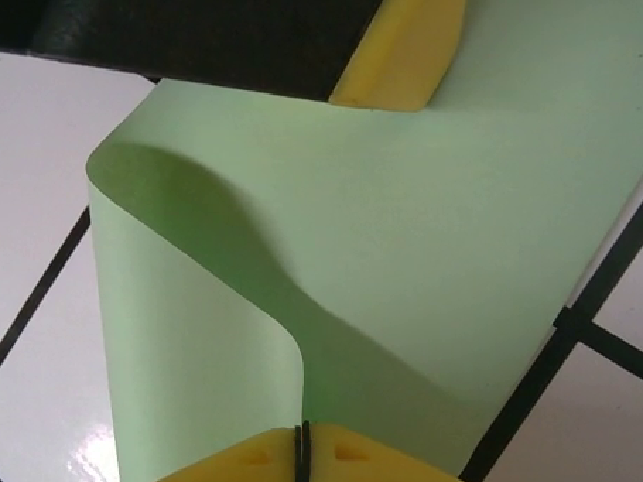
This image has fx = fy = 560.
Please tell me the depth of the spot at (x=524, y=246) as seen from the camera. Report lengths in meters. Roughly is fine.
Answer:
0.10 meters
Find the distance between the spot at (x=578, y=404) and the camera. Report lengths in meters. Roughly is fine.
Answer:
0.09 meters
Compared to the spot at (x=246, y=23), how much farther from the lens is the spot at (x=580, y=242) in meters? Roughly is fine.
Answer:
0.03 meters
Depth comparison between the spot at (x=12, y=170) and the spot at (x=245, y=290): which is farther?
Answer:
the spot at (x=12, y=170)
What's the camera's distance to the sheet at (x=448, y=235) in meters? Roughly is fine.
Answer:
0.11 meters
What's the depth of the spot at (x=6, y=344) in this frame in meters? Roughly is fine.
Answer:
0.13 meters
